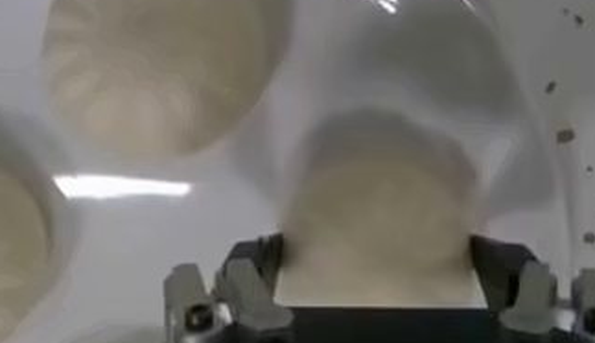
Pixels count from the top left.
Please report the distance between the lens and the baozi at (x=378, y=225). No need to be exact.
Its depth is about 0.23 m.

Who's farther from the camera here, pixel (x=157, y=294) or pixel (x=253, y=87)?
Probably pixel (x=157, y=294).

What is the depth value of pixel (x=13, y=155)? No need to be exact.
The depth is 0.25 m.

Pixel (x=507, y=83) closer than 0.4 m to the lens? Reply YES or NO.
YES

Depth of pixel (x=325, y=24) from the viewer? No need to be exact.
That's 0.23 m.

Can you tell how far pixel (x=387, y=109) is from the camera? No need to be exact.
Depth: 0.24 m.

